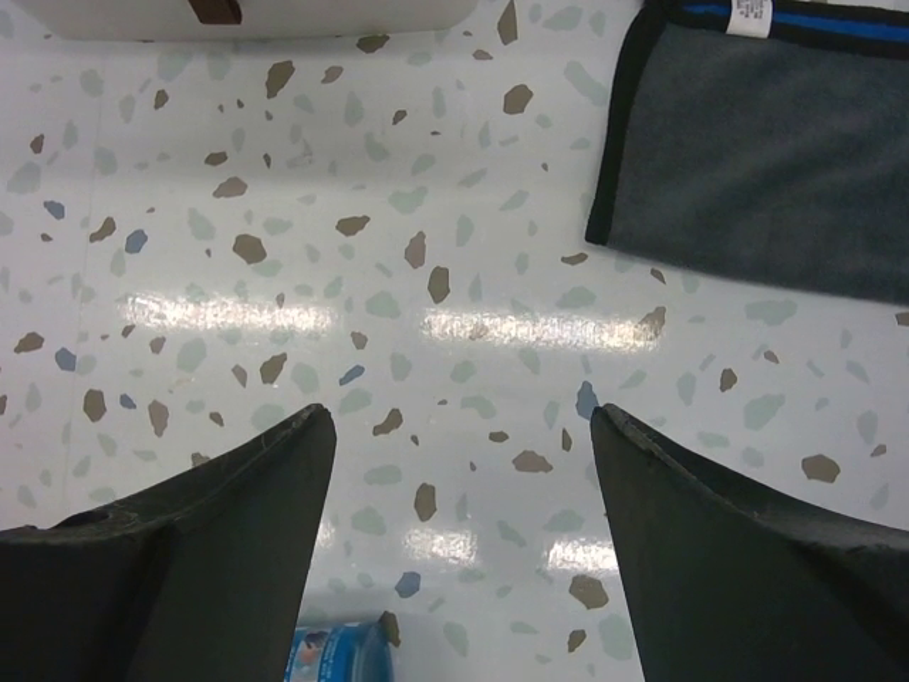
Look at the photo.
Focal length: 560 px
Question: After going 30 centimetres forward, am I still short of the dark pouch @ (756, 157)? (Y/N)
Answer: N

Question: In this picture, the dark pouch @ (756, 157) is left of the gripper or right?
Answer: Right

